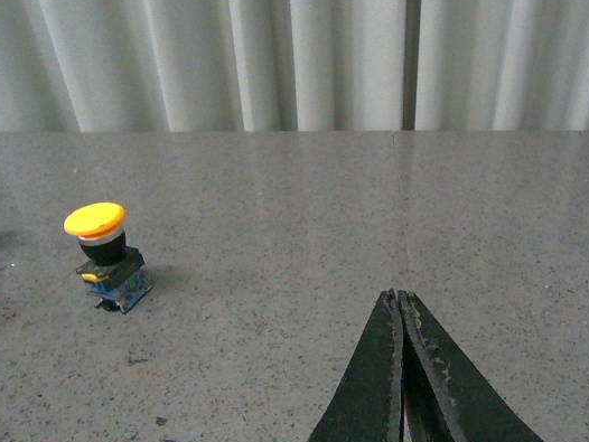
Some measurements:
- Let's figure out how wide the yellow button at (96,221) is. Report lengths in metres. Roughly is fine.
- around 0.04 metres
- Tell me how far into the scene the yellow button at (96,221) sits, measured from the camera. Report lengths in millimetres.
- around 306 millimetres
